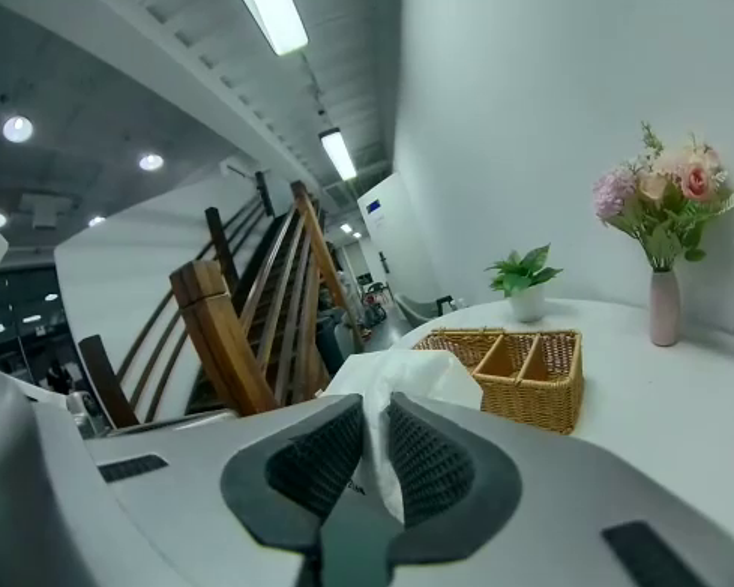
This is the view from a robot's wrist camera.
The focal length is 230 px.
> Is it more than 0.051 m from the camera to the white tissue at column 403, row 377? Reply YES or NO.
YES
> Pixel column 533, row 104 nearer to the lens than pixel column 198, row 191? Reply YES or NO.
YES
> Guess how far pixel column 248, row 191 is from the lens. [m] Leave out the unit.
4.326
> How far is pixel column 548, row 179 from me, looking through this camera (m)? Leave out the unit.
0.507
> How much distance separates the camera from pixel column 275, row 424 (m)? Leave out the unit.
0.074
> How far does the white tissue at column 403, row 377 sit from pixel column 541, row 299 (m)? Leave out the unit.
0.592
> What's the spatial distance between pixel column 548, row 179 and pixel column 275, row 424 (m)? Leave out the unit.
0.803
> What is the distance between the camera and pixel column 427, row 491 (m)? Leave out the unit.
0.071
